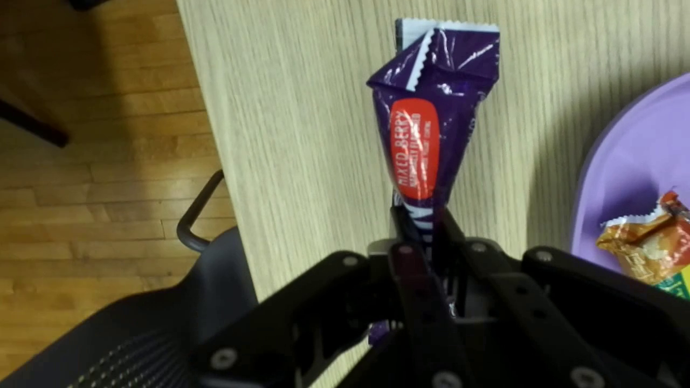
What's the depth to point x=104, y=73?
1024 mm, roughly.
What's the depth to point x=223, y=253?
598 mm, roughly.
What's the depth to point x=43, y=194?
1165 mm, roughly.
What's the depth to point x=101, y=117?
1061 mm, roughly.
